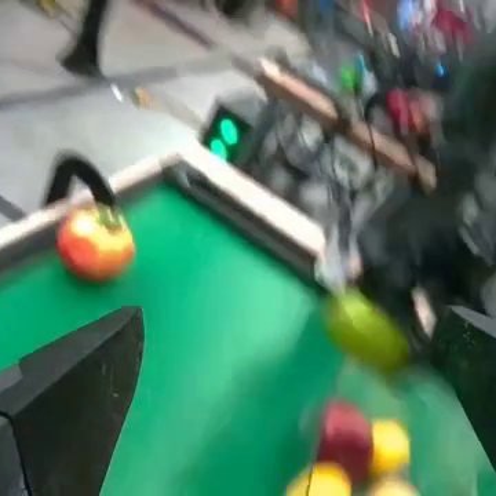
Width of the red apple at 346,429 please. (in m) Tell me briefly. The red apple at 346,429: about 0.051 meters.
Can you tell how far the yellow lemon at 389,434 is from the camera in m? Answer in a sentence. The depth is 0.478 meters.
